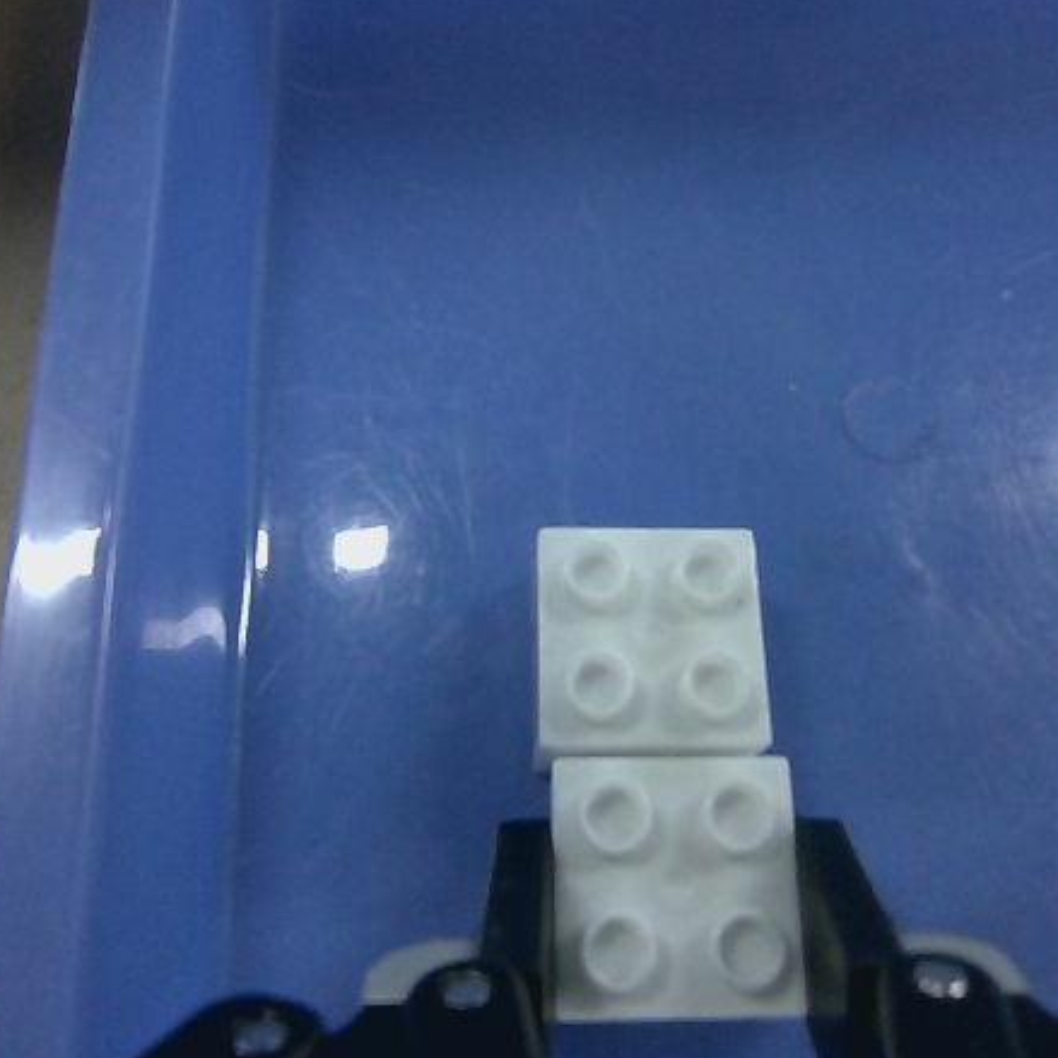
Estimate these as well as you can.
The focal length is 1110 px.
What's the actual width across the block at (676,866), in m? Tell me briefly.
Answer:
Roughly 0.030 m.
